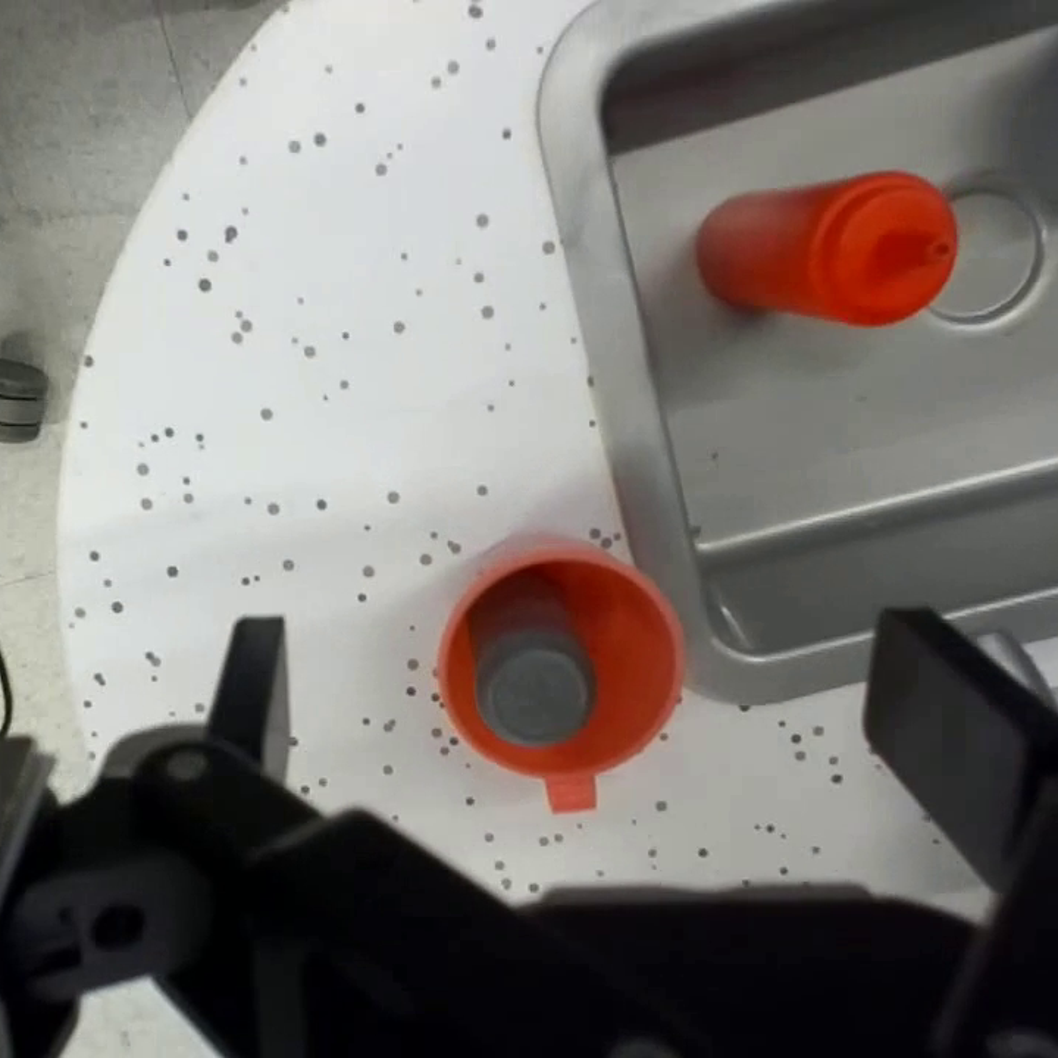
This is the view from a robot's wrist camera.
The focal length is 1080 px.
Input: If the red bottle seen at (820,250) were shoved to the right across the picture, would it head toward the middle or the edge?
Options: the middle | the edge
Output: the edge
Input: If I drag the red bottle seen at (820,250) straight toward the orange cup, which way does it move in the image, right or left?
Options: right | left
Output: left
